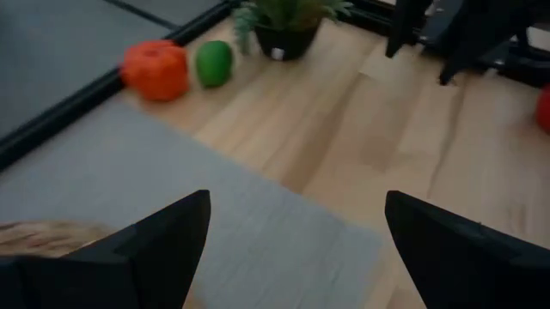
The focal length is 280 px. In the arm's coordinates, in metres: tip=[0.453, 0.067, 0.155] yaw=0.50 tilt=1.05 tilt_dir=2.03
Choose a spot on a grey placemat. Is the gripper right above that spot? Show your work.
Grey placemat: at (289, 258)
Where the gripper would land: (278, 300)
Gap right in the image ~ 0.010 m
Gap up in the image ~ 0.035 m
Image right, in the arm's axes = (cos(yaw), sin(yaw)) = (cos(0.50), sin(0.50)) = (0.878, 0.479)
Image up, in the arm's axes = (-sin(yaw), cos(yaw)) = (-0.479, 0.878)
Move = gap right * image right + gap up * image up = 0.010 * (0.878, 0.479) + 0.035 * (-0.479, 0.878) = (-0.008, 0.036) m
Goal = tip + move = (0.453, 0.067) + (-0.008, 0.036) = (0.445, 0.103) m
Distance to move = sqrt((-0.008)**2 + 0.036**2) = 0.037 m
Lined up (within 0.02 m)? 0.037 >= 0.02, so no
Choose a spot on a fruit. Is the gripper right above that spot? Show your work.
Fruit: at (215, 54)
Where the gripper would land: (278, 300)
Gap right in the image ~ -0.082 m
Gap up in the image ~ 0.269 m
Image right, in the arm's axes = (cos(yaw), sin(yaw)) = (cos(0.50), sin(0.50)) = (0.878, 0.479)
Image up, in the arm's axes = (-sin(yaw), cos(yaw)) = (-0.479, 0.878)
Move = gap right * image right + gap up * image up = -0.082 * (0.878, 0.479) + 0.269 * (-0.479, 0.878) = (-0.201, 0.197) m
Goal = tip + move = (0.453, 0.067) + (-0.201, 0.197) = (0.252, 0.264) m
Distance to move = sqrt((-0.201)**2 + 0.197**2) = 0.281 m
Lined up (within 0.02 m)? 0.281 >= 0.02, so no
